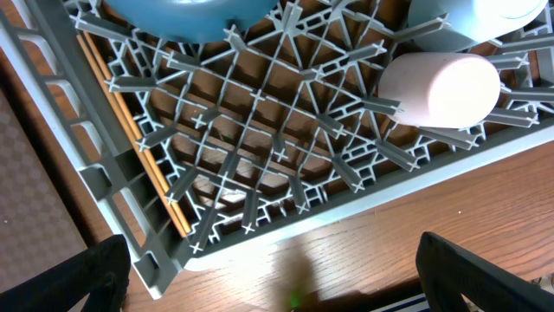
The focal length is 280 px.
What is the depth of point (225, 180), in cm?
31.9
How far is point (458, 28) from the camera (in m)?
0.23
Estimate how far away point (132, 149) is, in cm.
30.7
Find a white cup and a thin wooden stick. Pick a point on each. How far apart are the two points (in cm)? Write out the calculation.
White cup: at (443, 85), depth ~ 21.5 cm
Thin wooden stick: at (116, 100), depth ~ 29.3 cm
Offset across the image ~ 29.6 cm
Depth offset = 29.3 - 21.5 = 7.8 cm
Total distance = sqrt(offset across the image**2 + depth offset**2) = sqrt(29.6**2 + 7.8**2) = 30.6 cm
